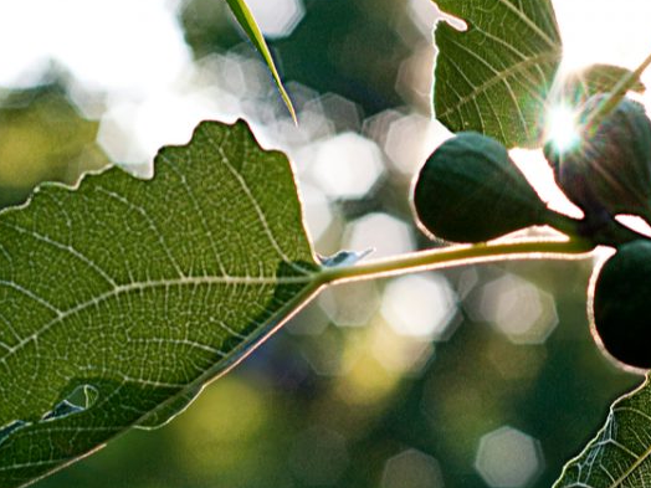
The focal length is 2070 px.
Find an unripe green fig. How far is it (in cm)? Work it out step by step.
Pixel: (473, 191)
Edge pixels: (418, 178), (546, 209)
Apparent size = sqrt((546 - 418)**2 + (209 - 178)**2) = 132 px
True size ~ 3.5 cm
Depth = focal length * true size / apparent size = 2070 * 3.5 / 132 = 54.9 cm
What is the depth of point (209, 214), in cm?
61.0
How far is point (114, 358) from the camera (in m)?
0.61
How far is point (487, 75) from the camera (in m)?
0.62
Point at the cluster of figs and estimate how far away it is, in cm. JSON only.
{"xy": [604, 193], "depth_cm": 55.6}
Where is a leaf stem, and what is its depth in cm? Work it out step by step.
Pixel: (455, 258)
Edge pixels: (317, 280), (591, 244)
Apparent size = sqrt((591 - 317)**2 + (280 - 244)**2) = 276 px
True size ~ 7.6 cm
Depth = focal length * true size / apparent size = 2070 * 7.6 / 276 = 57.0 cm
